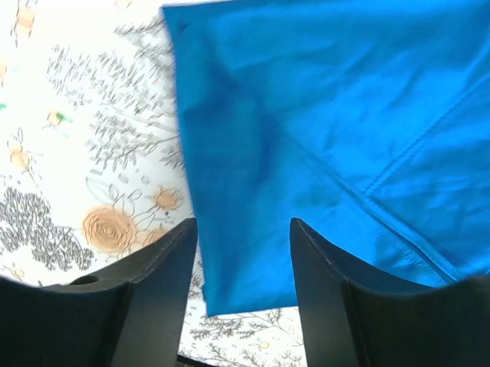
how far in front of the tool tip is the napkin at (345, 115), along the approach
~7.7 cm.
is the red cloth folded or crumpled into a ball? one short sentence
The cloth is blue, not red, and it's lying mostly flat with some creases.
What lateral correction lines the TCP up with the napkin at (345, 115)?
Right 6.5 cm.
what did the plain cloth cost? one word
Unknown
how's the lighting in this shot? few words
bright, no harsh shadows
